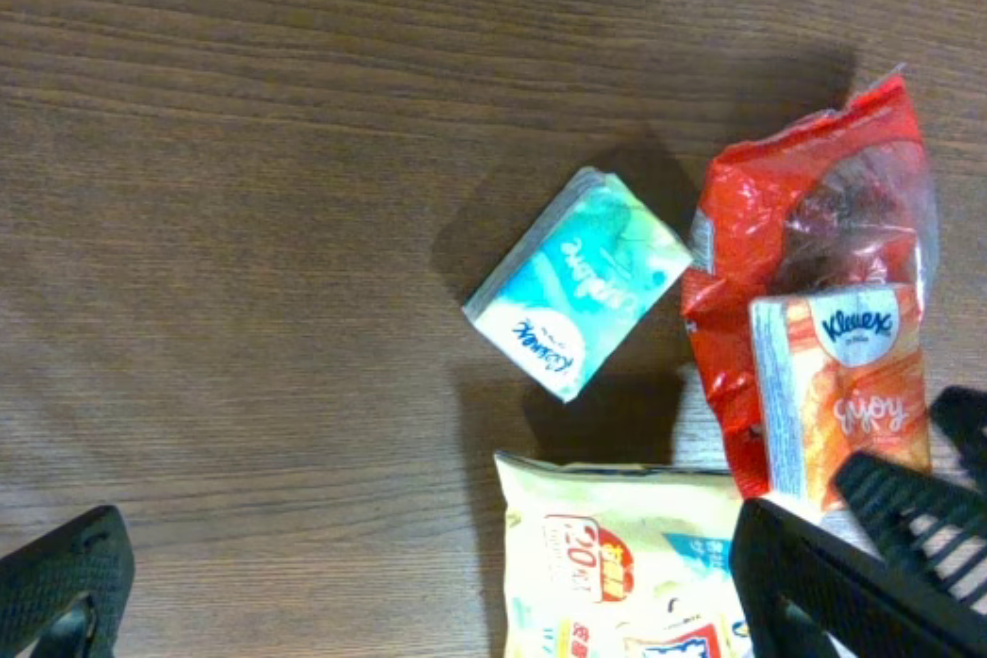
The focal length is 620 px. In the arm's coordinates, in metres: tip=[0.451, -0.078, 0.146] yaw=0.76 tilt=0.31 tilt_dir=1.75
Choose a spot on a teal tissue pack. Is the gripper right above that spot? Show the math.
Teal tissue pack: at (595, 263)
Where the gripper would land: (367, 327)
Gap right in the image ≈ 0.082 m
Gap up in the image ≈ 0.028 m
Image right, in the arm's axes = (cos(yaw), sin(yaw)) = (cos(0.76), sin(0.76)) = (0.725, 0.689)
Image up, in the arm's axes = (-sin(yaw), cos(yaw)) = (-0.689, 0.725)
Move = gap right · image right + gap up · image up = 0.082 · (0.725, 0.689) + 0.028 · (-0.689, 0.725) = (0.040, 0.077) m
Goal = tip + move = (0.451, -0.078) + (0.040, 0.077) = (0.491, -0.001) m
Length of the move = √(0.040² + 0.077²) = 0.087 m
Lined up (within 0.02 m)? 0.087 ≥ 0.02, so no
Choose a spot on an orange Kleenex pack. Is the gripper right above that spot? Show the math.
Orange Kleenex pack: at (838, 336)
Where the gripper would land: (367, 327)
Gap right in the image ≈ 0.155 m
Gap up in the image ≈ 0.006 m
Image right, in the arm's axes = (cos(yaw), sin(yaw)) = (cos(0.76), sin(0.76)) = (0.725, 0.689)
Image up, in the arm's axes = (-sin(yaw), cos(yaw)) = (-0.689, 0.725)
Move = gap right · image right + gap up · image up = 0.155 · (0.725, 0.689) + 0.006 · (-0.689, 0.725) = (0.108, 0.111) m
Goal = tip + move = (0.451, -0.078) + (0.108, 0.111) = (0.559, 0.033) m
Length of the move = √(0.108² + 0.111²) = 0.155 m
Lined up (within 0.02 m)? 0.155 ≥ 0.02, so no
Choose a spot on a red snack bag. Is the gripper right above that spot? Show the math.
Red snack bag: at (818, 208)
Where the gripper would land: (367, 327)
Gap right in the image ≈ 0.156 m
Gap up in the image ≈ 0.049 m
Image right, in the arm's axes = (cos(yaw), sin(yaw)) = (cos(0.76), sin(0.76)) = (0.725, 0.689)
Image up, in the arm's axes = (-sin(yaw), cos(yaw)) = (-0.689, 0.725)
Move = gap right · image right + gap up · image up = 0.156 · (0.725, 0.689) + 0.049 · (-0.689, 0.725) = (0.079, 0.143) m
Goal = tip + move = (0.451, -0.078) + (0.079, 0.143) = (0.530, 0.065) m
Length of the move = √(0.079² + 0.143²) = 0.163 m
Lined up (within 0.02 m)? 0.163 ≥ 0.02, so no
